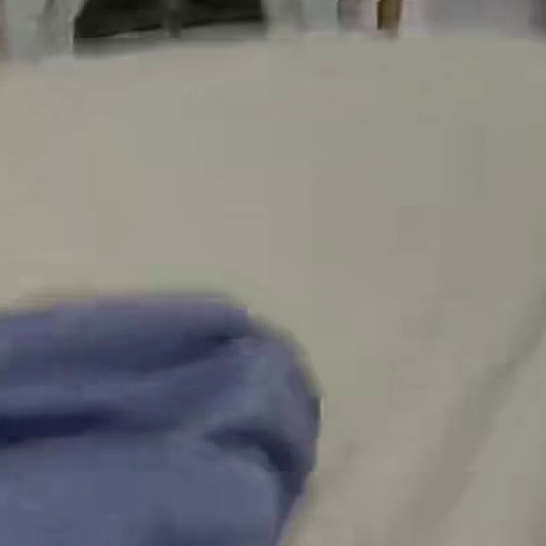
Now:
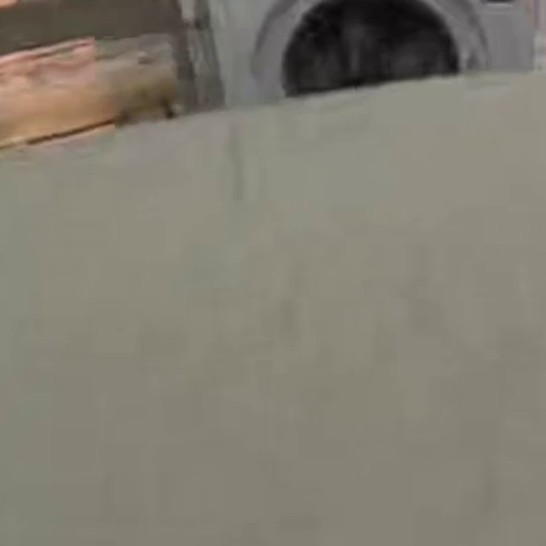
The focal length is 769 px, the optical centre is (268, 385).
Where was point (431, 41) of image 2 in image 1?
[243, 15]
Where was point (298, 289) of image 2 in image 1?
out of view
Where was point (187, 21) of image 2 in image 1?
out of view
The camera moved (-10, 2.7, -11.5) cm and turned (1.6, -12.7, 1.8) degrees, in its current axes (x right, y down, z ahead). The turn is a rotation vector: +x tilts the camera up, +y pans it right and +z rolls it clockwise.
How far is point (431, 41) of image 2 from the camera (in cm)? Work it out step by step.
In image 1: (243, 15)
Lens distortion: too large to triangulate
Estimated depth ≈ 136.9 cm
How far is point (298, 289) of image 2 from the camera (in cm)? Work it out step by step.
In image 1: out of view, so can't triangulate
Estimated depth ≈ 47.8 cm
